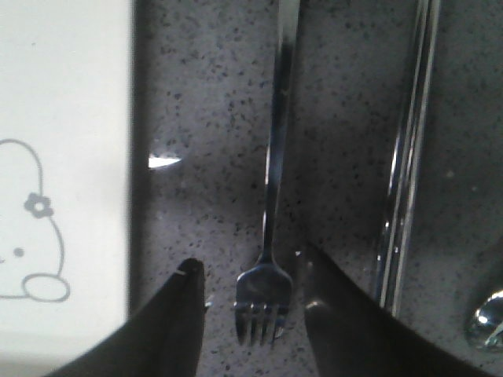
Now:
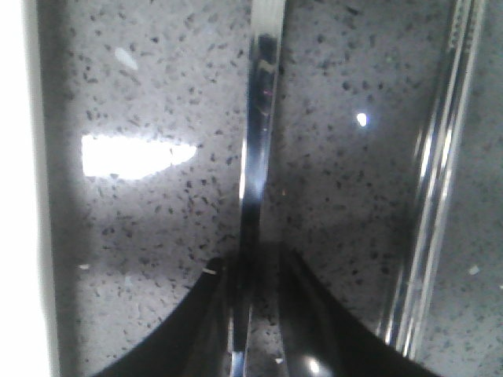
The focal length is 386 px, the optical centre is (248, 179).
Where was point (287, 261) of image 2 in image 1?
on the gripper
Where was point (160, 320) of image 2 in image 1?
[207, 245]
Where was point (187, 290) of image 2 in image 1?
[227, 221]
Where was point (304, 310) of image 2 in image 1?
on the gripper
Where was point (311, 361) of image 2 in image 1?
on the gripper
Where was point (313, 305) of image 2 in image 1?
on the gripper
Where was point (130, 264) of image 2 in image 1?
[186, 200]
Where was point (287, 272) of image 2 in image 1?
on the gripper
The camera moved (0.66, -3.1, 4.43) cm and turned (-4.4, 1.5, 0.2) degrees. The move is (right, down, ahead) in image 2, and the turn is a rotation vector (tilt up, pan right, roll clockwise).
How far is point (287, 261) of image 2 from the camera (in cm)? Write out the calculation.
Match in image 1: it moves with the camera, so can't triangulate
Estimated depth ~ 10.8 cm
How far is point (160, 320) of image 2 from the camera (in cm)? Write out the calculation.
Match in image 1: (207, 245)
Lens distortion: small
With the camera's turn undone = (207, 245) rotated by (4.4, -1.5, -0.2) degrees = (197, 215)
Parallax in y = 215 - 320 = -105 px
Pixels from centre = 215 - 179 = 36 px
Depth = (focal length * move down - pixels from centre * move ahead) / parallax = (386 * (-3.1) - 36 * 4.43) / (-105) = (-1196.6 - 159.48) / (-105) = -1356.08 / (-105) = 12.9 cm
